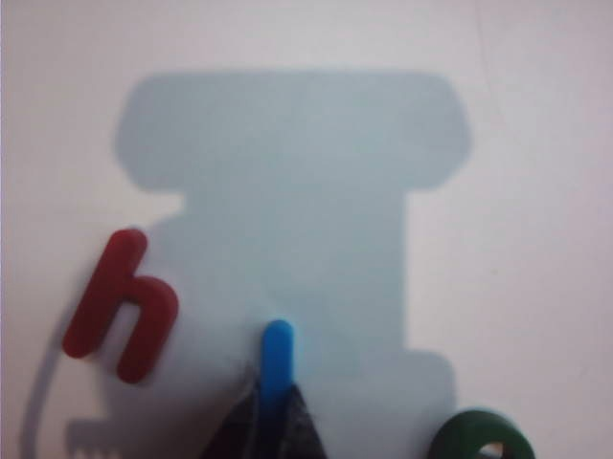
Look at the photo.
Q: Find the distance between the point at column 552, row 130 and the camera. Report lengths in m.
A: 0.092 m
Q: Estimate depth: the point at column 471, row 439. Report lengths in m.
A: 0.089 m
Q: Tell me the distance from the viewpoint to the point at column 415, row 212. Report lengths in m.
A: 0.093 m
Q: Has the point at column 571, row 295 got more than 0.047 m of space between it and the camera? Reply YES or NO.
A: YES
